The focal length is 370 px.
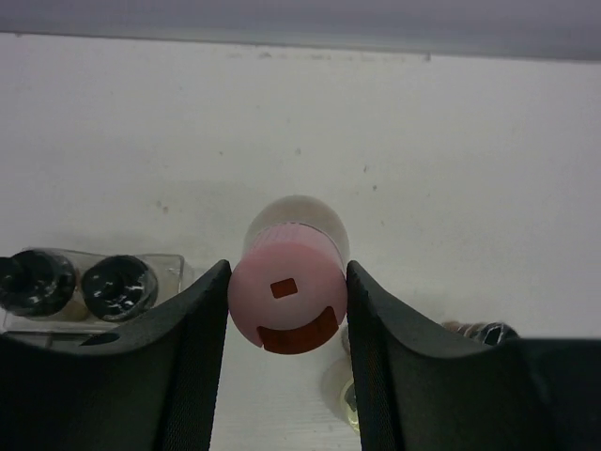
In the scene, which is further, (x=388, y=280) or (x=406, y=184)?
(x=406, y=184)

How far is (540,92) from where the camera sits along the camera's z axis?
519mm

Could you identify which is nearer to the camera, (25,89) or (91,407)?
(91,407)

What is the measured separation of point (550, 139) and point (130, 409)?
0.593 metres

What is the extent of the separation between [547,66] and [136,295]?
62.1cm

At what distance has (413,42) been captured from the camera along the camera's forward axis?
21.06 inches

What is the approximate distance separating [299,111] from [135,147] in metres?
0.215

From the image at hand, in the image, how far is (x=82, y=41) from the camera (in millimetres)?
495

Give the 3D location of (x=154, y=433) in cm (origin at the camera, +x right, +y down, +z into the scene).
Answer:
(-3.0, 4.0, 7.1)

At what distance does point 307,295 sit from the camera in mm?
134

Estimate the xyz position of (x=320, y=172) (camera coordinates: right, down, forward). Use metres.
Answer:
(0.018, -0.071, 0.467)

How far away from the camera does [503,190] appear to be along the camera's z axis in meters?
0.477

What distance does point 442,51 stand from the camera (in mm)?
533

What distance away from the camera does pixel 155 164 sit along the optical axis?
456mm

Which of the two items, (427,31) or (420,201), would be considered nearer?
(420,201)

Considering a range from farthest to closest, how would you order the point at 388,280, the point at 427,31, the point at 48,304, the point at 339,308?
the point at 427,31
the point at 388,280
the point at 48,304
the point at 339,308

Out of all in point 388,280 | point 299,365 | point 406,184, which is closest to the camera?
point 299,365

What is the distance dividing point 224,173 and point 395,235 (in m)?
0.227

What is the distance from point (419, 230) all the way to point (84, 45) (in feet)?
1.681

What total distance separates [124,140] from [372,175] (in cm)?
31.9

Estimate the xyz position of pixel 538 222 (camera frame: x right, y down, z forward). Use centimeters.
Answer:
(30.0, -0.8, 46.9)

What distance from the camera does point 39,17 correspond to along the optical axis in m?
0.512

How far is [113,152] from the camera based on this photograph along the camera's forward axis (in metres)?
0.457
